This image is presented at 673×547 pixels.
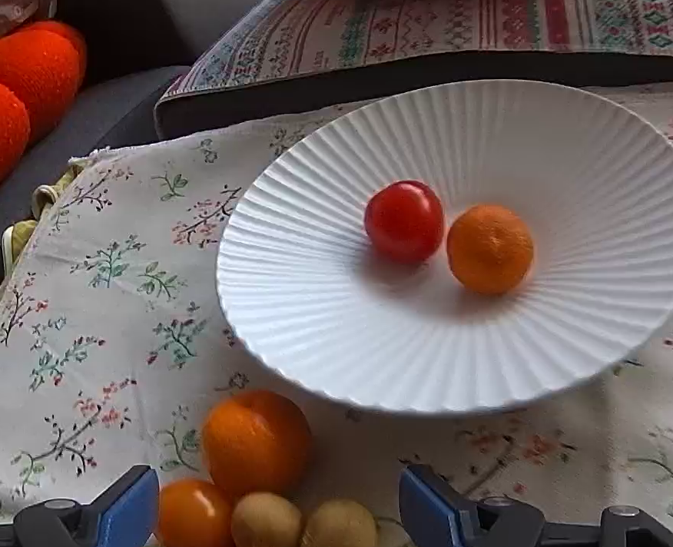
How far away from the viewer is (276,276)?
0.254m

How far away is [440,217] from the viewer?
0.843 feet

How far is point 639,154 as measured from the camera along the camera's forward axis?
23.2 centimetres

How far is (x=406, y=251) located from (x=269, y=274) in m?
0.062

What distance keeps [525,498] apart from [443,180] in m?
0.172

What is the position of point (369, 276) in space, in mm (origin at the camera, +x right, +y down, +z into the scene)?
(15, 1, 264)

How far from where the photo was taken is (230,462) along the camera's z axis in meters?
0.192

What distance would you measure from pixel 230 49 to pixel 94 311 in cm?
25.8

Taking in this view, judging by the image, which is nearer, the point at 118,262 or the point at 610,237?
the point at 610,237

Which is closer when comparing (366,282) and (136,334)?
(366,282)

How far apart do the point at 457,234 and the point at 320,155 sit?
0.104 metres

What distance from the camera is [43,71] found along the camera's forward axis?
0.478m

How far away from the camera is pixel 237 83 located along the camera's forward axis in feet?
1.433

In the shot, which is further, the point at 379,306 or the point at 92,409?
the point at 92,409

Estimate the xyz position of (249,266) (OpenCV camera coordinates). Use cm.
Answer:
(-3.9, -0.3, 25.4)

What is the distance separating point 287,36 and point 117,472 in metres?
0.353

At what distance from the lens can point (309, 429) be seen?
20.9 centimetres

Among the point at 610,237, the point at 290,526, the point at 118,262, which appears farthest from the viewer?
the point at 118,262

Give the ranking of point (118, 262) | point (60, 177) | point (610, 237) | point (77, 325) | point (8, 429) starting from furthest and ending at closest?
point (60, 177)
point (118, 262)
point (77, 325)
point (8, 429)
point (610, 237)

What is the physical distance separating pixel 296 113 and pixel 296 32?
7.2 centimetres

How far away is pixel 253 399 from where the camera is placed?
0.206 metres

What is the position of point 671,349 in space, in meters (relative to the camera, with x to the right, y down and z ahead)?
(0.135, 0.026, 0.199)

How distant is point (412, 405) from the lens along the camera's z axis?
17.0cm
